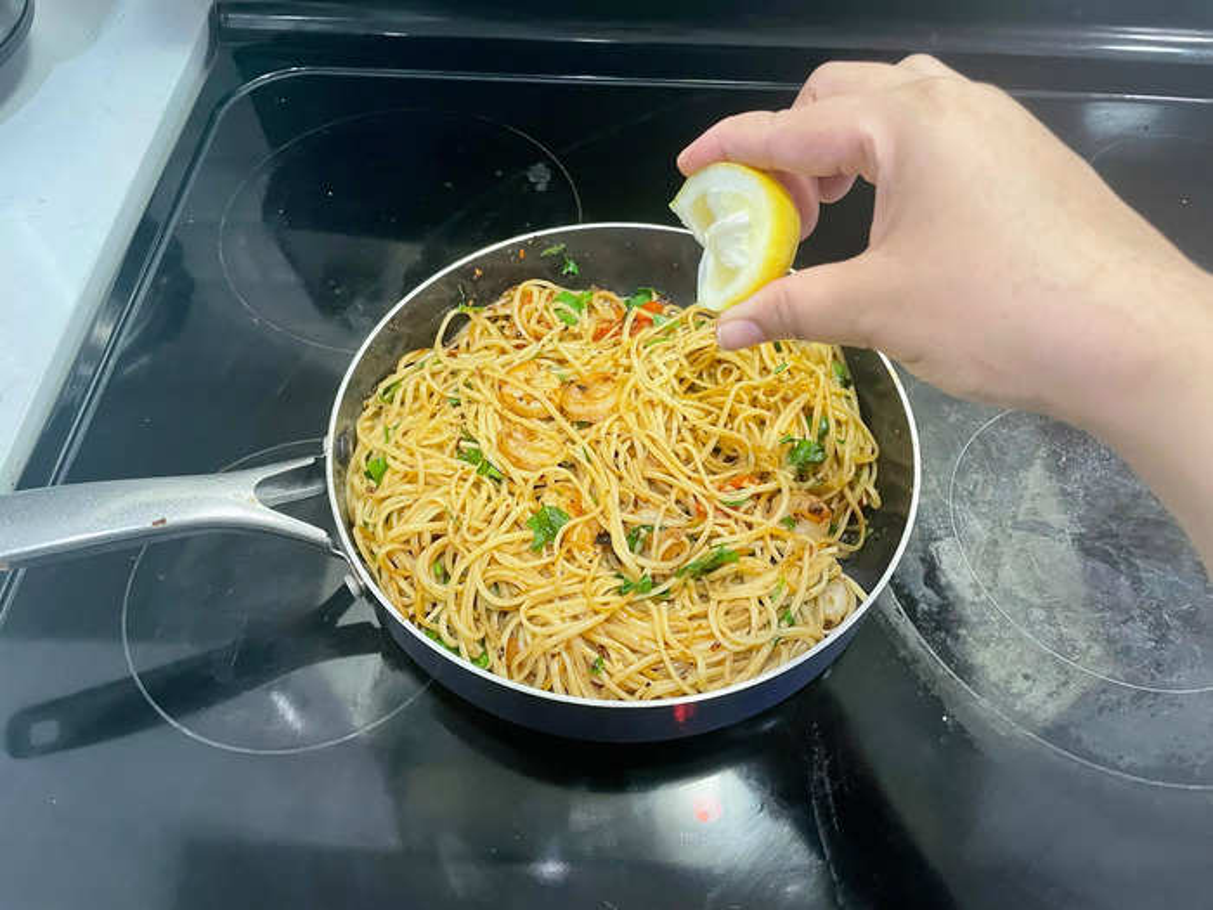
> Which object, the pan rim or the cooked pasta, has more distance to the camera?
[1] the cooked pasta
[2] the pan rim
1
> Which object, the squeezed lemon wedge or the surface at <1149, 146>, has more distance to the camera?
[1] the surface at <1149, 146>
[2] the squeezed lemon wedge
1
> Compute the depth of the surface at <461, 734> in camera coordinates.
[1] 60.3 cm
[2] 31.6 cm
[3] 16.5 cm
1
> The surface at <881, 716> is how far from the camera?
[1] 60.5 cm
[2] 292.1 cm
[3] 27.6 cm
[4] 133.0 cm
1
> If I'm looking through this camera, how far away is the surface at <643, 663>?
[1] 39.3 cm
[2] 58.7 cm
2
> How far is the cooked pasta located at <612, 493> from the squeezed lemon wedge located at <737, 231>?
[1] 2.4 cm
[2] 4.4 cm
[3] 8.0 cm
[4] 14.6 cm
4
